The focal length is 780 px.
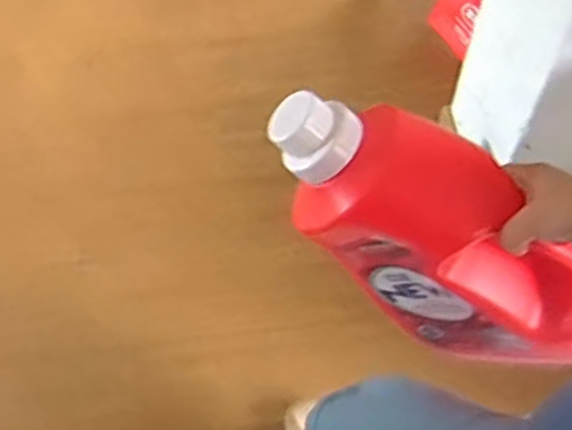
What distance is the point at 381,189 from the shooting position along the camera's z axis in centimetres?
63.8

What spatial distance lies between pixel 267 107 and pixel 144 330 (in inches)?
20.80

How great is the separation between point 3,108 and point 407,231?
1387 mm

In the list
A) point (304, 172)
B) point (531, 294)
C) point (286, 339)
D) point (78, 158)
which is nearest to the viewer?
point (304, 172)

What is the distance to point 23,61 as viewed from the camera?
184.4cm

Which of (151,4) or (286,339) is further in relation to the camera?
(151,4)

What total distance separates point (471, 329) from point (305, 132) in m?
0.274

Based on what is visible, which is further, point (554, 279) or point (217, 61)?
point (217, 61)

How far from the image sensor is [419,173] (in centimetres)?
63.8

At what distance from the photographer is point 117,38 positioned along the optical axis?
5.832ft

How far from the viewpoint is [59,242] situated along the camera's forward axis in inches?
65.02

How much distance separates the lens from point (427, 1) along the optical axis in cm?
170.4

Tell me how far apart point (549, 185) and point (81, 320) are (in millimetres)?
1197

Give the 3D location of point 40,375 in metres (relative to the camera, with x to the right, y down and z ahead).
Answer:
(-0.484, 0.317, 1.563)

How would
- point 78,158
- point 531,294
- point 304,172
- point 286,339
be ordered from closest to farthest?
point 304,172
point 531,294
point 286,339
point 78,158

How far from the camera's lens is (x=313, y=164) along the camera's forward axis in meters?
0.618

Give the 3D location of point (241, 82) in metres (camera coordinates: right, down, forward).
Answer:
(-0.097, -0.288, 1.687)

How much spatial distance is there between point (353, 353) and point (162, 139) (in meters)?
0.608

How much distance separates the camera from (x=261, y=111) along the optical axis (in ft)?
5.465

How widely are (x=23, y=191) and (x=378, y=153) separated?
124.1 centimetres

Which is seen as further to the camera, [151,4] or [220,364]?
[151,4]

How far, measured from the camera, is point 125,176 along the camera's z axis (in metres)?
1.666

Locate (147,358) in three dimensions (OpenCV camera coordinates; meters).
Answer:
(-0.277, 0.286, 1.568)
